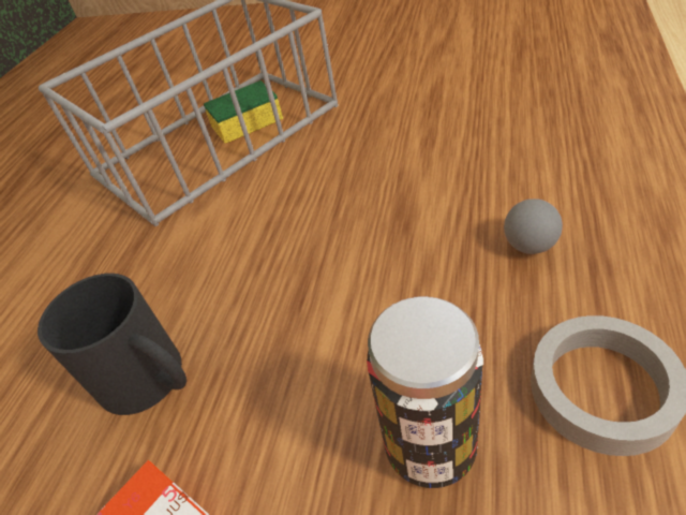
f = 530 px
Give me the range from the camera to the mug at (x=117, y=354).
roughly 39.4 cm
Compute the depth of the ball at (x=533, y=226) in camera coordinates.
roughly 46.3 cm
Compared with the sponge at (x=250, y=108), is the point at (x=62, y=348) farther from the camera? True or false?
false
